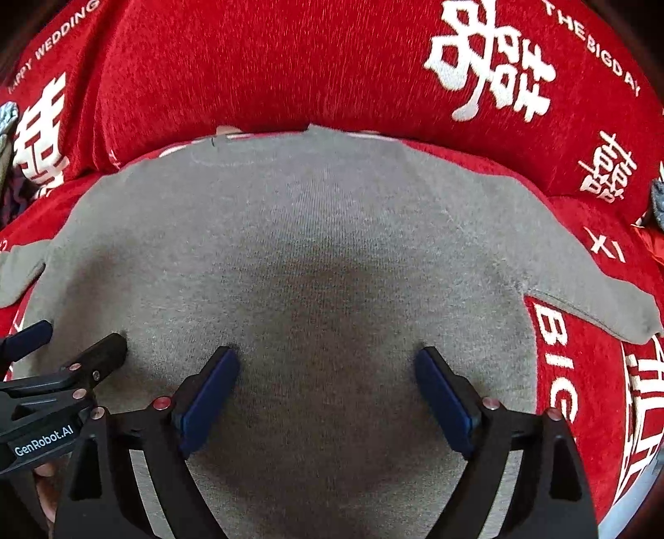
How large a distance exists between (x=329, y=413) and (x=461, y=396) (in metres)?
0.054

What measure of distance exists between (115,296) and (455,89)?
36.4 centimetres

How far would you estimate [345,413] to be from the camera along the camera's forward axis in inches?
3.85

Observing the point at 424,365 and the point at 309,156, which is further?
the point at 309,156

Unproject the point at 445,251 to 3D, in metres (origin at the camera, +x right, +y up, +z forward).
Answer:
(0.074, 0.020, 0.147)

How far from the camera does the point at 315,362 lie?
0.110 metres

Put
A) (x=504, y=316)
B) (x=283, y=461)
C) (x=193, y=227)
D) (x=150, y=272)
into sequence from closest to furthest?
(x=283, y=461), (x=504, y=316), (x=150, y=272), (x=193, y=227)

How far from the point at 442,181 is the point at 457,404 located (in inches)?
7.27

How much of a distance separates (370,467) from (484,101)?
1.130 feet

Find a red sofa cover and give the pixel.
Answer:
(290, 62)

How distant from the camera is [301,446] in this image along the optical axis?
0.296ft

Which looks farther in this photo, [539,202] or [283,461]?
[539,202]

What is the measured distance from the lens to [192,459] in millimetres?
84

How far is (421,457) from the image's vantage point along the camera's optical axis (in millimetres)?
85

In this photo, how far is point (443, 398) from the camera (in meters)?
0.079

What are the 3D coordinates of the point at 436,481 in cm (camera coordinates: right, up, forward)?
(4.9, -8.7, 7.9)

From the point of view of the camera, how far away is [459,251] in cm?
14.6

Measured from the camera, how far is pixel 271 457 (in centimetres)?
8.7
